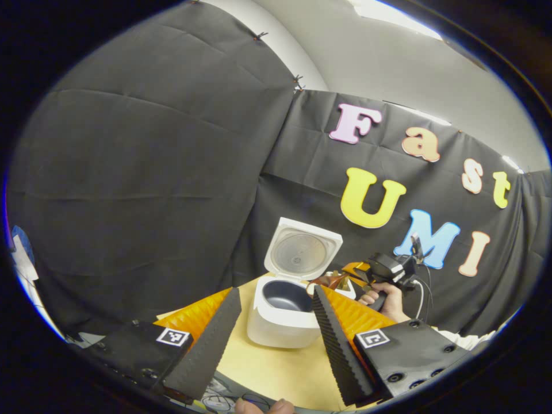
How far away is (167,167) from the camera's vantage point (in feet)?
2.146

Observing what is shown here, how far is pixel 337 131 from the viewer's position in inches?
41.42

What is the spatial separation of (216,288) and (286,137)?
1.311m

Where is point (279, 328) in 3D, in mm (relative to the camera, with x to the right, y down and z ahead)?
(9, 377, 403)

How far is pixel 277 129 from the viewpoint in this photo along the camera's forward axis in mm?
1205

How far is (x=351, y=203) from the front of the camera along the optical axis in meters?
0.975

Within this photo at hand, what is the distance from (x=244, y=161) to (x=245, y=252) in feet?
2.279

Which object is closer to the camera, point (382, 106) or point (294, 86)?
point (382, 106)

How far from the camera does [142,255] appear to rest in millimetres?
642

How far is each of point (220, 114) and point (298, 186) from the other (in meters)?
0.658

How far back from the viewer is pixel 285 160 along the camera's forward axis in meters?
1.173

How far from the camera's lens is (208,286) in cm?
107.6

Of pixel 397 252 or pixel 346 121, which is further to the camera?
pixel 346 121

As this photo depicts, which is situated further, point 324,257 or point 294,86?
point 294,86

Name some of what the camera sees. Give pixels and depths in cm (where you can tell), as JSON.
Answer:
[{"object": "rice cooker", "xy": [284, 313], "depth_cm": 44.3}, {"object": "tabletop", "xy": [278, 368]}]

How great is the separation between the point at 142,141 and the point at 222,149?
430 mm

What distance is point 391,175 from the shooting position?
88.3 centimetres

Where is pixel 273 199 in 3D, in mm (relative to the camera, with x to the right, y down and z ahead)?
(-13, -53, 1185)
